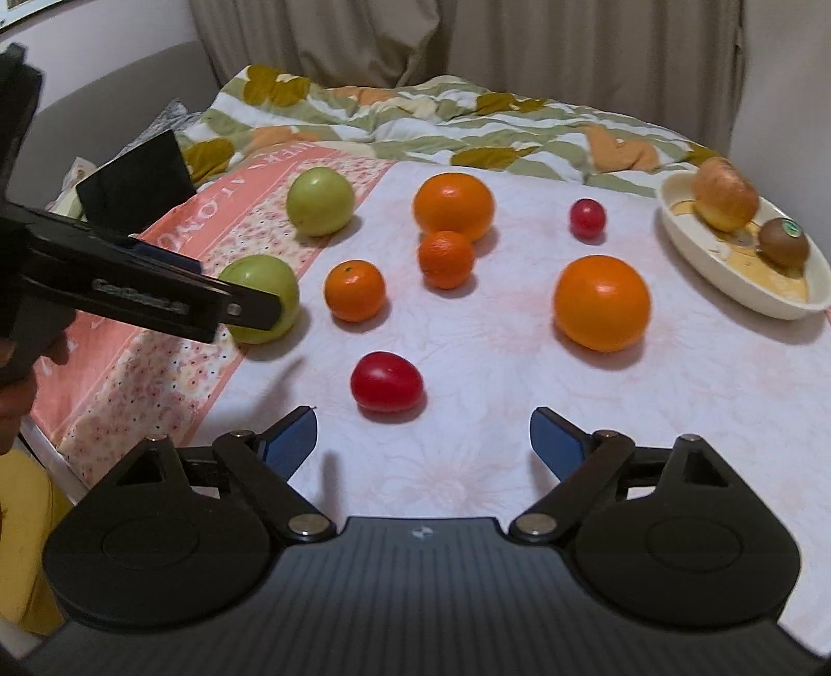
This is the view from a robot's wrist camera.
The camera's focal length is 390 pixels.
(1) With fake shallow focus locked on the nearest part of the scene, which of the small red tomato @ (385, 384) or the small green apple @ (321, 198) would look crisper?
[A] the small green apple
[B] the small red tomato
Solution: B
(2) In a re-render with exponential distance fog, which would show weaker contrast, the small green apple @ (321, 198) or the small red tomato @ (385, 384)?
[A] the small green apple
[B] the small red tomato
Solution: A
